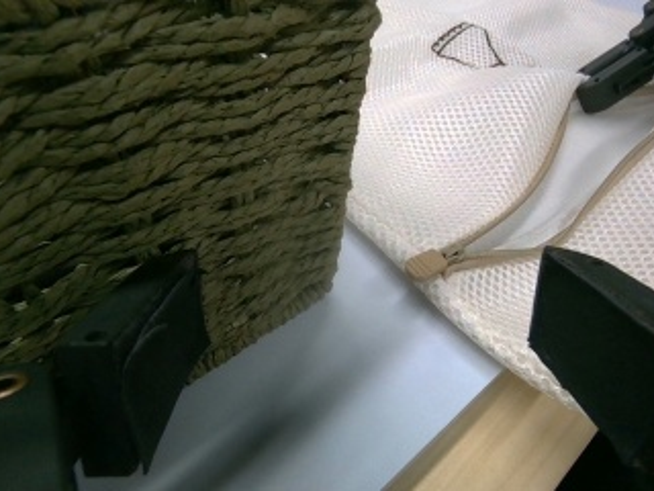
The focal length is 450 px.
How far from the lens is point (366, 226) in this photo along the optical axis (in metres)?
0.201

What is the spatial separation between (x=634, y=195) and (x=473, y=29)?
7.97 inches

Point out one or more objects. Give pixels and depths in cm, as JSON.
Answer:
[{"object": "olive woven basket", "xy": [146, 134], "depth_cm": 7.5}]

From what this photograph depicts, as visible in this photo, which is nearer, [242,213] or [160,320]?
[160,320]

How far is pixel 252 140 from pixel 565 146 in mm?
225

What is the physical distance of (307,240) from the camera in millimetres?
139

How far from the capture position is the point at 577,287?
0.081 m

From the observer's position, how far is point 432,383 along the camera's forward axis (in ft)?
0.517

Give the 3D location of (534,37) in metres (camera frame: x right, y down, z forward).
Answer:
(0.169, -0.169, 0.359)

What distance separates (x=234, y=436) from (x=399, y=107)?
206 mm

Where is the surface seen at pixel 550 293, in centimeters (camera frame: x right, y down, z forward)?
(4.5, 1.0, 9.0)

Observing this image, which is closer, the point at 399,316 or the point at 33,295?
the point at 33,295

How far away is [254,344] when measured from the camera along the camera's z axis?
6.25 inches

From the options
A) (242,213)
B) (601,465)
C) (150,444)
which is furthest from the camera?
(601,465)

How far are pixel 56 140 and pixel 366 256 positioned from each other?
14.0 cm

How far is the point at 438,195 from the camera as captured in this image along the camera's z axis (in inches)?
8.71

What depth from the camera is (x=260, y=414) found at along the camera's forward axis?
144 mm

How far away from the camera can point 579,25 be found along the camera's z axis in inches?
15.17
